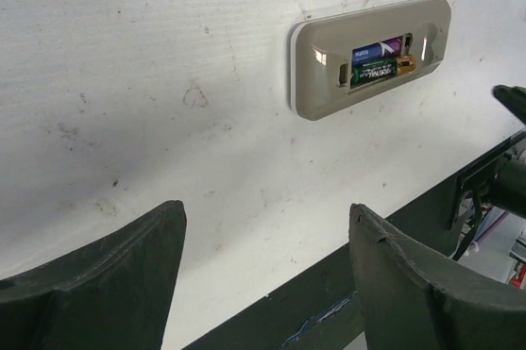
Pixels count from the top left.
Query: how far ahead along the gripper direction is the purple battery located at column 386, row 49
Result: Estimated 111 mm.
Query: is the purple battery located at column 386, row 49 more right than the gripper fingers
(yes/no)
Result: Yes
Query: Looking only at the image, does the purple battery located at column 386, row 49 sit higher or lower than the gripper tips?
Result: The purple battery located at column 386, row 49 is higher in the image.
